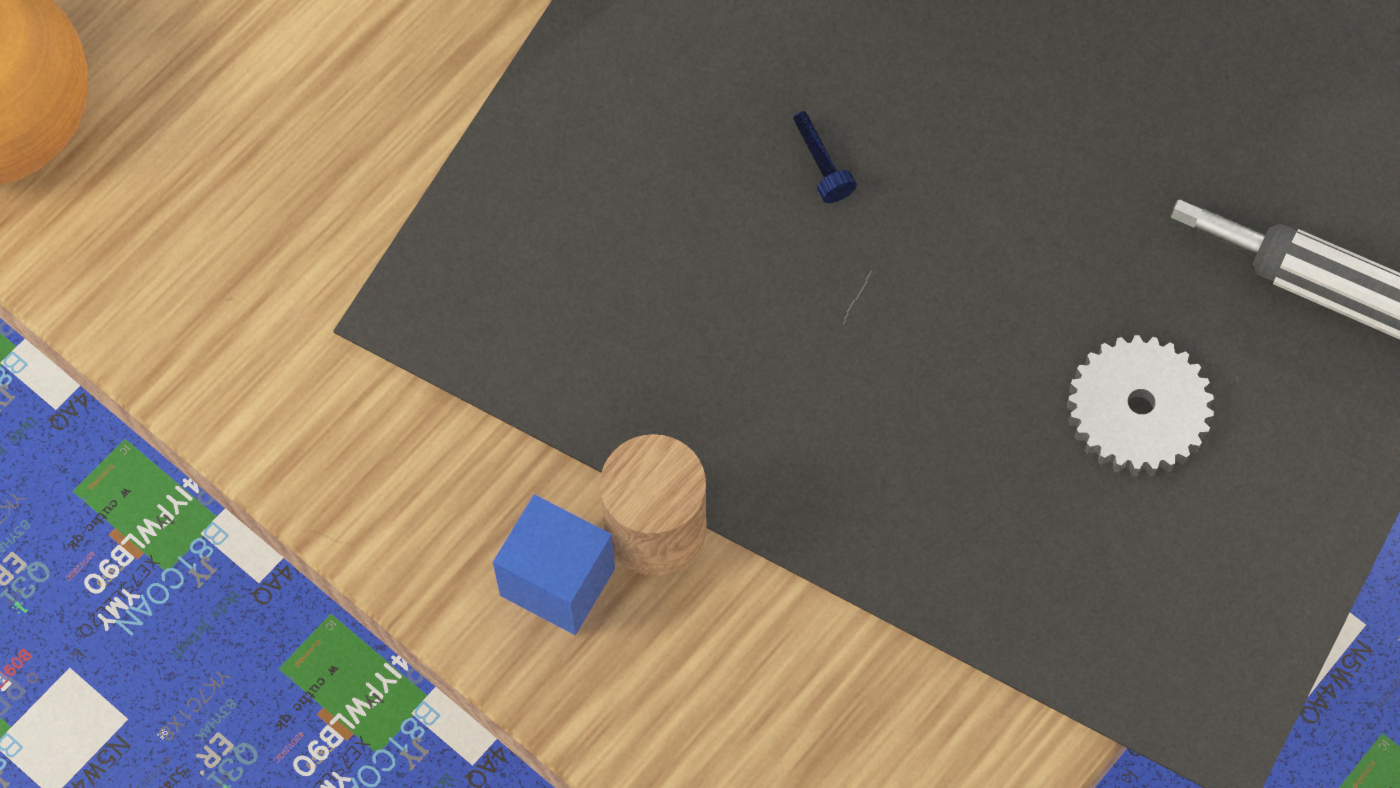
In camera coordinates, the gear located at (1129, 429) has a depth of 42.1 inches.
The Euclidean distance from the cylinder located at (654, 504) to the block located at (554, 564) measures 1.6 inches.
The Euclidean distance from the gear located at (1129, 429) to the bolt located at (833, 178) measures 5.8 inches.
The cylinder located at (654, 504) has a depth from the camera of 40.1 inches.
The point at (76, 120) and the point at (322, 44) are 4.1 inches apart.
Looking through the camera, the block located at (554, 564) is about 40.2 inches away.
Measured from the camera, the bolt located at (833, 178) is 43.4 inches away.
